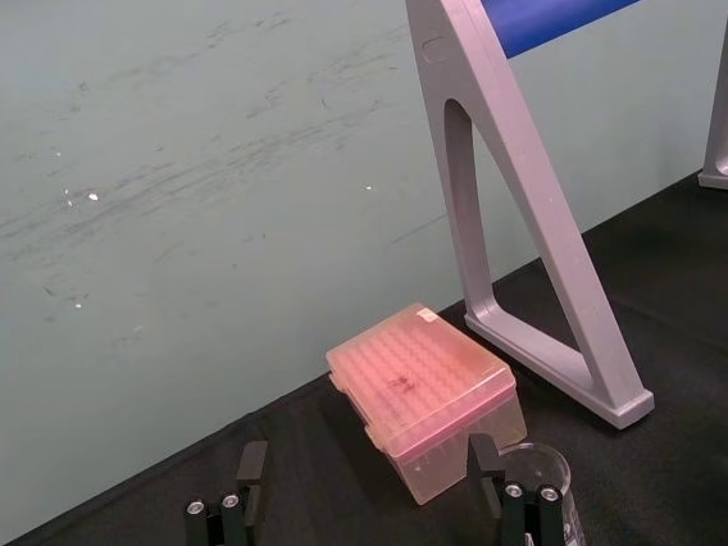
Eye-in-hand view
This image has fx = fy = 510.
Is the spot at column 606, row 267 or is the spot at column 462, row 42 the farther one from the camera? the spot at column 606, row 267
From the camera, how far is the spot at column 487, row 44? about 257 millimeters
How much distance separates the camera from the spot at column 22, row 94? about 549 millimeters
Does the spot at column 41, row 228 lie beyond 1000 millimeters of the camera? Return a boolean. false
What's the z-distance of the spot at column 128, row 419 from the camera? about 707 millimeters
